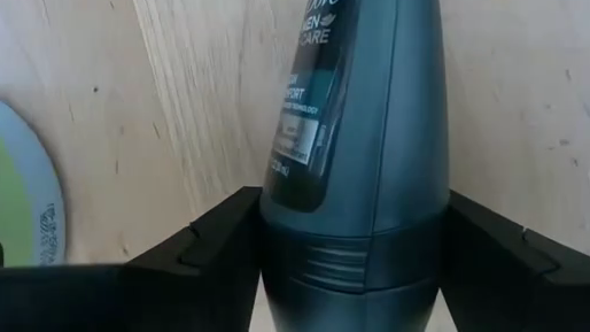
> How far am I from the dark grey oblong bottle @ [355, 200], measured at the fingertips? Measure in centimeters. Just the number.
3.7
